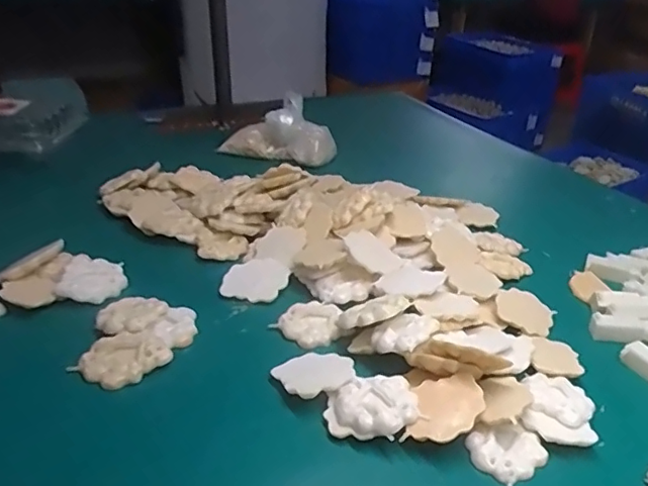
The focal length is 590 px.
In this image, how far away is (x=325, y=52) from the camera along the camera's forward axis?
8.998 feet

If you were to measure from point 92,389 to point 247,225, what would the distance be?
0.906 ft

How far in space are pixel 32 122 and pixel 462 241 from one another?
61.7 cm

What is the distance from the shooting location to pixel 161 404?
0.49 m

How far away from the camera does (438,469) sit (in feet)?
1.35

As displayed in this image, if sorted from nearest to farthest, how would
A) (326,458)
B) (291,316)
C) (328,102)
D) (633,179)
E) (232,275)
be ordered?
(326,458) → (291,316) → (232,275) → (328,102) → (633,179)

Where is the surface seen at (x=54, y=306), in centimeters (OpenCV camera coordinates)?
(-24.8, 6.0, 57.9)

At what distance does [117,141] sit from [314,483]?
2.877 feet

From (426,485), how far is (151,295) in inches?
12.70

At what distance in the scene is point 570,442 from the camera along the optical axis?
420mm

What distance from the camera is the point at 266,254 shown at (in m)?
0.66

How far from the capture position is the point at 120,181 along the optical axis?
2.592ft

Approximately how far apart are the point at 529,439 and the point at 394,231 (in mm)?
297

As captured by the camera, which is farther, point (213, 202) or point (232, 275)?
point (213, 202)

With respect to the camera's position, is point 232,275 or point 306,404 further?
point 232,275

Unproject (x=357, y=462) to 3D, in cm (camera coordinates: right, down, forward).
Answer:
(2.5, 16.0, 42.7)

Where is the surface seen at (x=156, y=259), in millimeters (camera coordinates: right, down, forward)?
(-182, 18, 673)

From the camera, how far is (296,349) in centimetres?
53.2

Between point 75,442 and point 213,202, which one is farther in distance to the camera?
point 213,202

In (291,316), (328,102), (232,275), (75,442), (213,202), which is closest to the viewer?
(75,442)

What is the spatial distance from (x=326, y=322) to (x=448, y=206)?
313mm

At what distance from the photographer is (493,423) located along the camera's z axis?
0.43 metres

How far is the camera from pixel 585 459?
0.41 m
